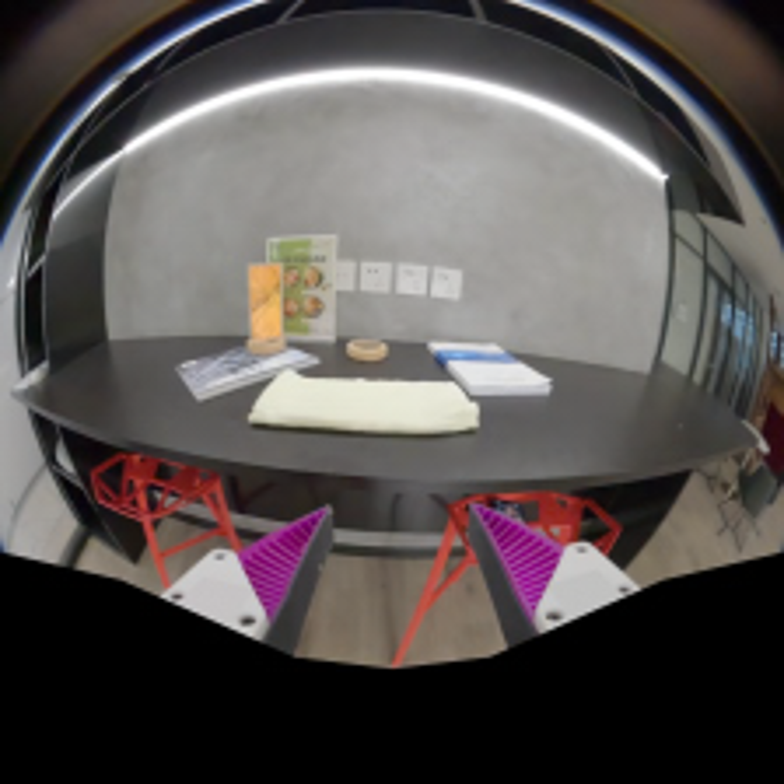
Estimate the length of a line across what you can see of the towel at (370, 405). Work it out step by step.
True size ≈ 37.3 cm
Opposite edges: (261, 398), (478, 412)
Size in the image = √((478 − 261)² + (412 − 398)²) = 217 px
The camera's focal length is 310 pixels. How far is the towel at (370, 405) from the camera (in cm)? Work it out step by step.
Distance from the camera = focal length × true size / size in the image = 310 × 37.3 / 217 = 53.3 cm
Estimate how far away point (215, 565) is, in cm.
8.2
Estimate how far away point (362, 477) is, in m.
0.369
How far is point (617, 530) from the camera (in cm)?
50.6
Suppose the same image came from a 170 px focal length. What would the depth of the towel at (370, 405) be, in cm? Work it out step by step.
Distance from the camera = focal length × true size / size in the image = 170 × 37.3 / 217 = 29.2 cm
